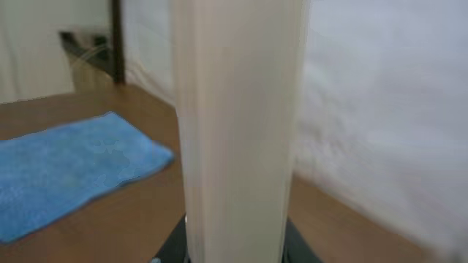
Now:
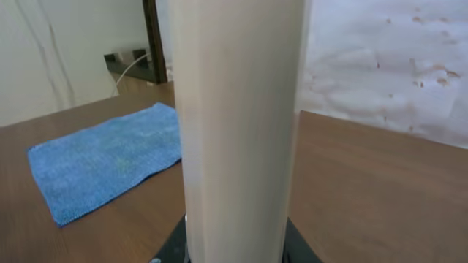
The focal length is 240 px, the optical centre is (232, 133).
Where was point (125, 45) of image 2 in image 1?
[83, 25]
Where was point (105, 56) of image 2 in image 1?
[61, 33]
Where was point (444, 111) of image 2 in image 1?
[333, 169]
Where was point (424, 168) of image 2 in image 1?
[308, 213]
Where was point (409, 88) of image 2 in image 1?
[314, 147]
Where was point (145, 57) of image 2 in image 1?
[106, 47]
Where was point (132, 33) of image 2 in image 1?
[94, 14]
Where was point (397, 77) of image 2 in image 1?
[308, 136]
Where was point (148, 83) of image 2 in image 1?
[105, 74]
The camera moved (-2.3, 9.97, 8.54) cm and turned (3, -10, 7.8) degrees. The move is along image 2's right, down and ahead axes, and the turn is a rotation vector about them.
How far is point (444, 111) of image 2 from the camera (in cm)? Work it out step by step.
In image 1: (333, 169)
Lens distortion: small
With the camera's turn undone = (333, 169) rotated by (-3, 10, -7.8) degrees = (393, 168)
Shift in y = 168 − 111 = 57 px
Pixels from centre = 168 − 133 = 35 px
Depth = (focal length × move down − pixels from centre × move ahead) ÷ shift = (240 × 9.97 − 35 × 8.54) ÷ 57 = (2392.8 − 298.9) ÷ 57 = 2093.9 ÷ 57 = 36.7 cm
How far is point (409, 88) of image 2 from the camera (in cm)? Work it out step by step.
In image 1: (314, 147)
Lens distortion: small
With the camera's turn undone = (314, 147) rotated by (-3, 10, -7.8) degrees = (367, 146)
Shift in y = 146 − 88 = 58 px
Pixels from centre = 146 − 133 = 13 px
Depth = (focal length × move down − pixels from centre × move ahead) ÷ shift = (240 × 9.97 − 13 × 8.54) ÷ 58 = (2392.8 − 111.02) ÷ 58 = 2281.78 ÷ 58 = 39.3 cm
